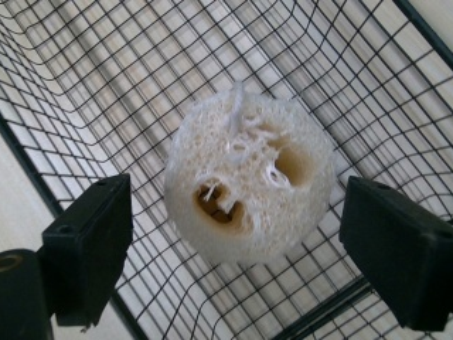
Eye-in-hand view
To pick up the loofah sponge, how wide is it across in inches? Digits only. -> 2.3
